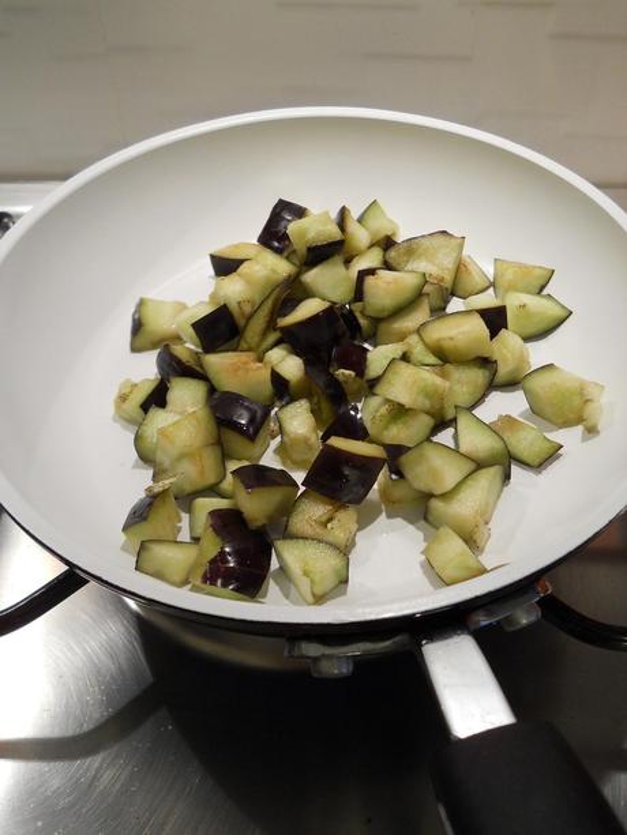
In camera coordinates, point 325,241 has a depth of 49 cm.
In camera coordinates, the browned eggplant piece at 231,556 has a depth of 40 cm.
In camera coordinates, the eggplant cube at 345,469 has a depth of 41 cm.
In camera coordinates, point 113,437 has a depth of 46 cm.
In camera coordinates, point 375,623 has a depth of 36 cm.
In camera coordinates, point 316,597 has a depth of 40 cm.
The distance of the eggplant cube at 345,469 from the browned eggplant piece at 231,556 is about 5 cm.
